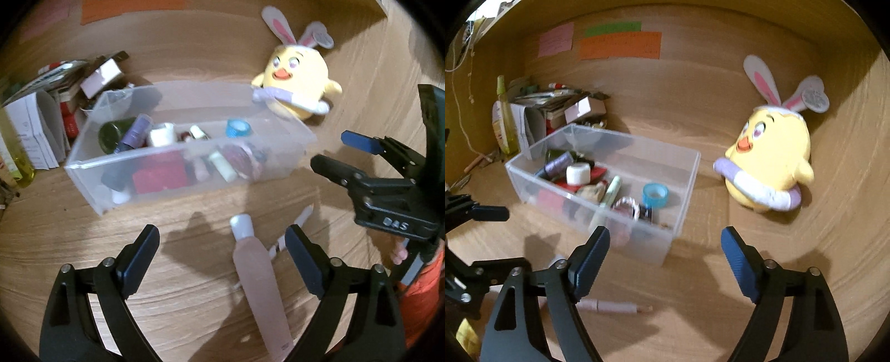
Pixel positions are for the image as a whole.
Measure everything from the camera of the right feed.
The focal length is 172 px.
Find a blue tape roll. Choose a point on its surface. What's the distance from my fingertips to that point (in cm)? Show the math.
Where the fingertips would meet: pixel (665, 232), depth ~ 12.9 cm
Blue tape roll: pixel (656, 195), depth ~ 26.2 cm
Ahead = object depth - fingertip depth = 26.2 - 12.9 = 13.3 cm
Right of the fingertips ~ -1.4 cm
Down from the fingertips ~ -2.0 cm
Distance = sqrt(ahead**2 + right**2 + down**2) = sqrt(13.3**2 + (-1.4)**2 + (-2.0)**2) = 13.5 cm
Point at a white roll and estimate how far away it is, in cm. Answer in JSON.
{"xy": [578, 173], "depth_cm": 22.9}
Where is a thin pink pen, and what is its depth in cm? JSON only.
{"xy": [612, 306], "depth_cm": 13.4}
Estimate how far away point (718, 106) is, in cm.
31.3
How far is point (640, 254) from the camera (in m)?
0.18
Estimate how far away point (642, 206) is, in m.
0.24
